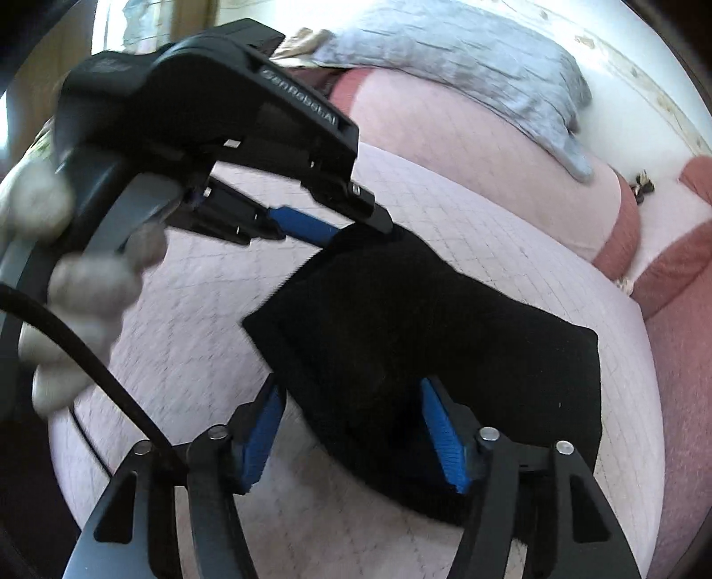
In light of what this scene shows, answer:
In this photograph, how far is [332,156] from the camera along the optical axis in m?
0.103

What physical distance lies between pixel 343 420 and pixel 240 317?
11.6 cm

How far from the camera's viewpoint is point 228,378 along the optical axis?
0.158 metres

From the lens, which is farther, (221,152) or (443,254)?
(443,254)

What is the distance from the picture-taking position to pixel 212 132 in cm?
7.7

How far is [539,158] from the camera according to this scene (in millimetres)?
371

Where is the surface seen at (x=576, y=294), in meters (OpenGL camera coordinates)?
(0.330, 0.018, -0.299)

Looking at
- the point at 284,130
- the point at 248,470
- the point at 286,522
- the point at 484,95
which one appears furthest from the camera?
the point at 484,95

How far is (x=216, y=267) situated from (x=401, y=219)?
0.212 meters

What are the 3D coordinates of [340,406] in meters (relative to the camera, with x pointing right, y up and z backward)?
(-0.005, -0.045, -0.116)

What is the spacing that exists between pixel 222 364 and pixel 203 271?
0.093 m

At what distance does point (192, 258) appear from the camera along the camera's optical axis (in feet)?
0.705

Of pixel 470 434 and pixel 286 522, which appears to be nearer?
pixel 470 434

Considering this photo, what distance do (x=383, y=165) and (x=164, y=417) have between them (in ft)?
1.502

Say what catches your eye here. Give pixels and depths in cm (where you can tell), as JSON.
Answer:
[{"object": "quilted pink cushion", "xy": [489, 249], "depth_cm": 31.0}, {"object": "pants", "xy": [401, 333]}]

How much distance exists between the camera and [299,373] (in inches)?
4.86

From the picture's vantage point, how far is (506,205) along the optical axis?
456 mm

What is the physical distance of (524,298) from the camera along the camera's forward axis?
0.262m
